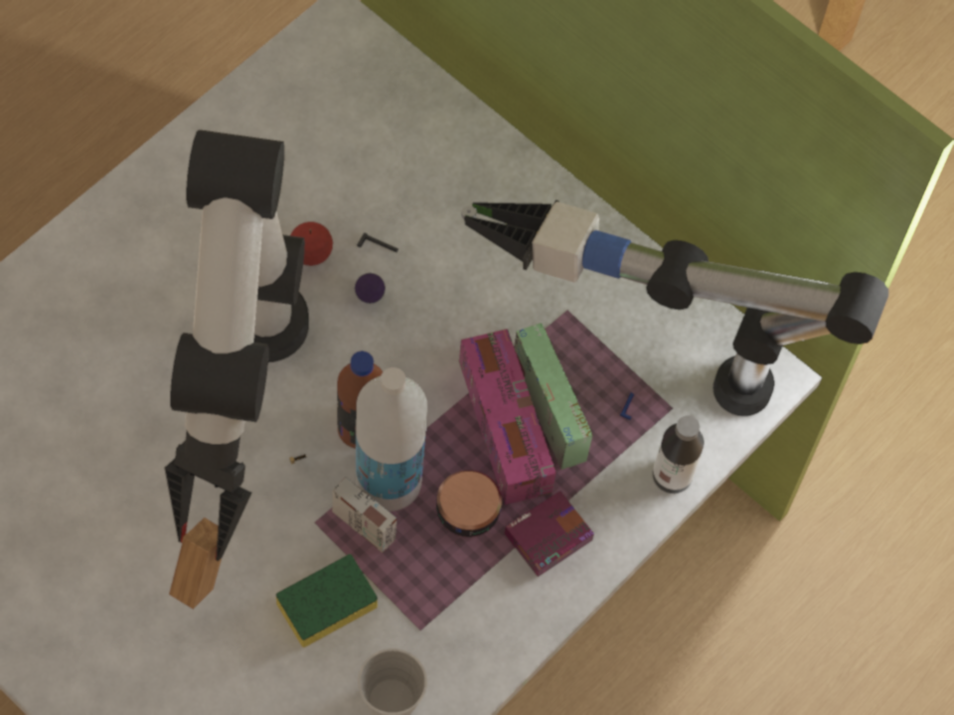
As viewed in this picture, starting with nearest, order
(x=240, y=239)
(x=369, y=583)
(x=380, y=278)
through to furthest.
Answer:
1. (x=240, y=239)
2. (x=369, y=583)
3. (x=380, y=278)

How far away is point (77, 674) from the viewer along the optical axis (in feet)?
9.682

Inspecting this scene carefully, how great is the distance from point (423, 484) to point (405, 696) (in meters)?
0.297

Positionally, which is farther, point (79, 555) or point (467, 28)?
point (467, 28)

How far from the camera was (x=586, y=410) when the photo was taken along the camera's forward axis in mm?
3154

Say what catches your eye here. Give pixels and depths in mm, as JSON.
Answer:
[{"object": "ball", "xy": [370, 288], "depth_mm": 3177}, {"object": "block", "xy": [196, 565], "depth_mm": 2772}]

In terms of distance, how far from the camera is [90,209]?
325.6cm

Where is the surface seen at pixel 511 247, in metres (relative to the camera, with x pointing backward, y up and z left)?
(-3.024, 0.143, -0.045)

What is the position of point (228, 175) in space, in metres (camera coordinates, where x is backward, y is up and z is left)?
(-2.580, 0.203, 0.277)

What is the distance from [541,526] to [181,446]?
0.559m

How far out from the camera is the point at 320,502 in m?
3.075

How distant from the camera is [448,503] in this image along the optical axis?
9.985ft

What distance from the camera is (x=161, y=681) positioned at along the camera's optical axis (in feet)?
9.688

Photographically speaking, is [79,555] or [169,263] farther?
[169,263]

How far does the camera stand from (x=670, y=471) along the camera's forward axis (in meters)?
3.048

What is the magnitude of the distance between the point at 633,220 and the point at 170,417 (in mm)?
764

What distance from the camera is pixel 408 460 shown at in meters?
2.941

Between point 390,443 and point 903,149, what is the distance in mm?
722
